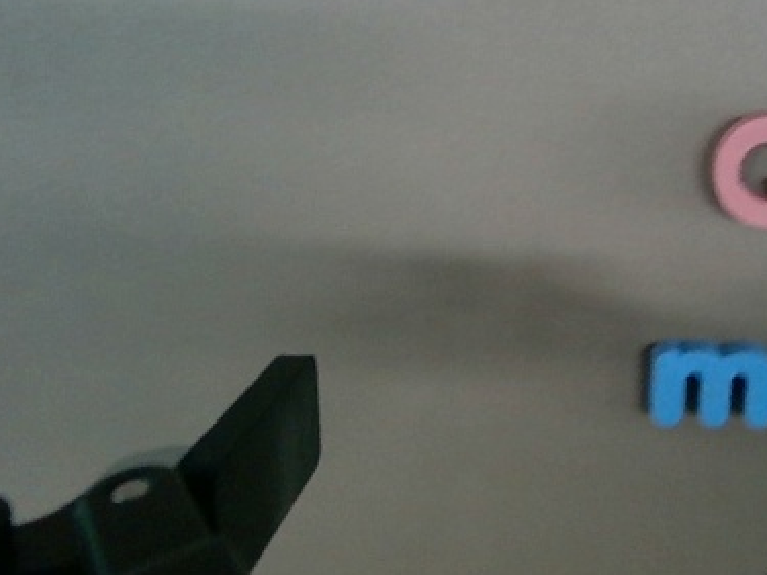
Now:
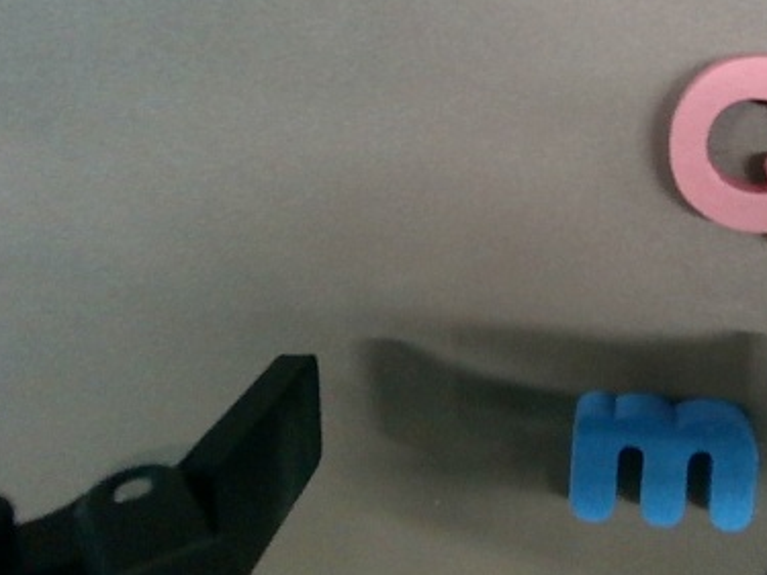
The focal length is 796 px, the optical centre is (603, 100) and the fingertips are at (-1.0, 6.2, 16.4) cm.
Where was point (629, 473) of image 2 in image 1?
[691, 392]
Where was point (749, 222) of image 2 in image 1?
out of view
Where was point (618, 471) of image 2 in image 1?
[685, 391]
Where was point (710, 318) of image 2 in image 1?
[742, 284]
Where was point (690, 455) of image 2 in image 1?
[732, 377]
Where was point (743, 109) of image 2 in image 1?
[761, 148]
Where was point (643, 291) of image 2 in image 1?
[697, 269]
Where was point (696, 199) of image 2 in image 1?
[732, 208]
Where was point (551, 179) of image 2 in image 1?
[634, 197]
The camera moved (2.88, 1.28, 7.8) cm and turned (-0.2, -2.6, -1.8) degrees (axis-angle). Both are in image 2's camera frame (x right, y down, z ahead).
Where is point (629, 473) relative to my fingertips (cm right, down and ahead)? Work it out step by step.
In image 1: (691, 392)
Lens distortion: small
Without the rotation = (691, 392) rotated by (0.2, 2.6, 1.8) degrees = (718, 394)
Parallax in x = 718 - 629 = 89 px
Pixels from centre = 718 - 603 = 115 px
Depth = (focal length * move right - pixels from centre * move ahead) / parallax = (796 * 2.88 - 115 * 7.8) / 89 = (2292.48 - 897) / 89 = 1395.48 / 89 = 15.7 cm
Right of the camera = (x - centre x) * depth / focal length = (629 - 603) * 15.7 / 796 = 0.5 cm
Down from the camera = (y - centre y) * depth / focal length = (473 - 100) * 15.7 / 796 = 7.4 cm
Offset = (right, down, depth) - fingertips = (0.5, 7.4, 15.7) - (-1.0, 6.2, 16.4) = (1.5, 1.2, -0.7) cm
Would the fingertips close on that exact spot? maybe
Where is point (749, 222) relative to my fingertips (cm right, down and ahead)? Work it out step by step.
In image 1: out of view, so can't triangulate
Depth ~ 14.5 cm
Right of the camera = (x - centre x) * depth / focal length = (749 - 603) * 14.5 / 796 = 2.7 cm
Down from the camera = (y - centre y) * depth / focal length = (222 - 100) * 14.5 / 796 = 2.2 cm
Offset = (right, down, depth) - fingertips = (2.7, 2.2, 14.5) - (-1.0, 6.2, 16.4) = (3.7, -4.0, -1.9) cm
Would the fingertips close on that exact spot? no
